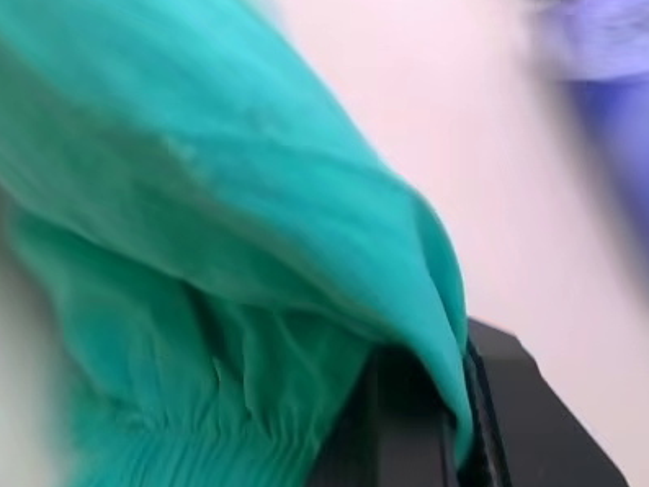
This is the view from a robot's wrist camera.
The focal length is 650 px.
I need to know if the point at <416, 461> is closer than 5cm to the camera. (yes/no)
No
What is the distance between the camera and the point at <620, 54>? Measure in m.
About 0.447m
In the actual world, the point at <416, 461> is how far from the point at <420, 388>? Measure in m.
About 0.009m
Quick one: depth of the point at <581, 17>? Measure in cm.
About 46.5cm
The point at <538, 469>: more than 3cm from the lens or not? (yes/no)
Yes
